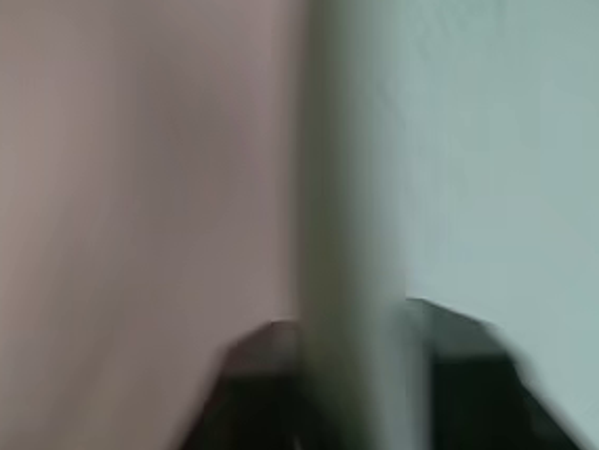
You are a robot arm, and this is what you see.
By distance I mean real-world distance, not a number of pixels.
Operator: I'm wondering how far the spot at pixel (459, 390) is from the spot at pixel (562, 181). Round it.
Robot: Around 7 cm
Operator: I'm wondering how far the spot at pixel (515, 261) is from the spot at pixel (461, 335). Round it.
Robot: Around 4 cm
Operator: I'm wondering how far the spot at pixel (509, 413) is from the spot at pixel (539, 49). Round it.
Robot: Around 8 cm
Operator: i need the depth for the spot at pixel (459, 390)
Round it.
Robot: Around 7 cm
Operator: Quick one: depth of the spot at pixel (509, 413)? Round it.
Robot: Around 7 cm
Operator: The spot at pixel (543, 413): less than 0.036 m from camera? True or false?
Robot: False
